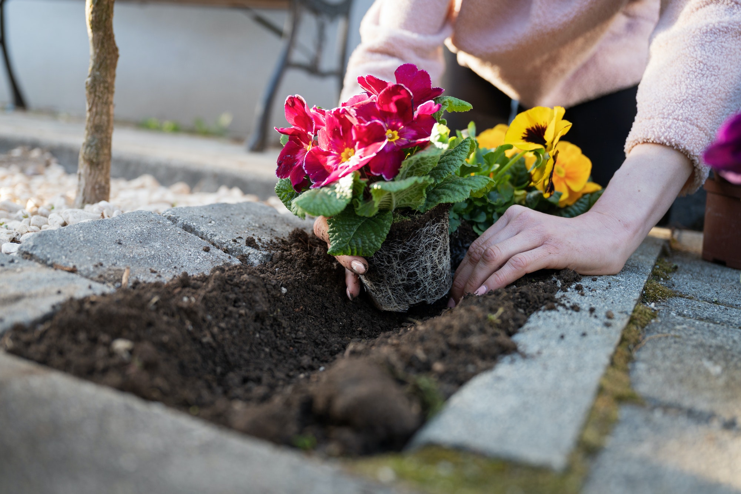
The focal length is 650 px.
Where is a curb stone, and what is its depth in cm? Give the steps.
Position in the image: (544, 375)
Endpoints: (472, 448), (661, 242)
Size in the image = √((661 − 472)² + (448 − 242)²) = 280 px
Actual size ≈ 23.0 cm
Distance = focal length × actual size / size in the image = 650 × 23.0 / 280 = 53.4 cm
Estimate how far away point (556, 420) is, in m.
0.496
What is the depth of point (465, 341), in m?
0.591
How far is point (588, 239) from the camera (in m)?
0.775
